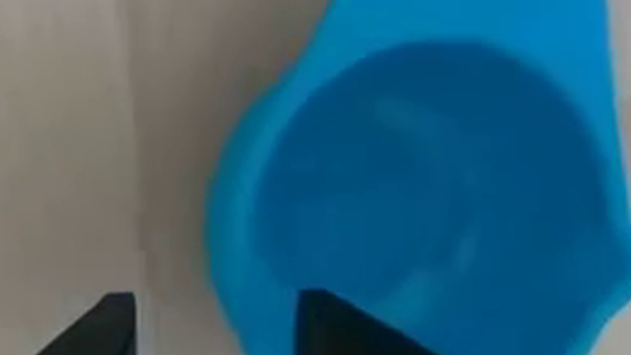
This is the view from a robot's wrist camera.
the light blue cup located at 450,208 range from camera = 14.7 cm
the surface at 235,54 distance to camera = 14.4 cm
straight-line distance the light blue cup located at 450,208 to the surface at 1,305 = 8.2 cm
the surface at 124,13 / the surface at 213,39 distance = 1.7 cm
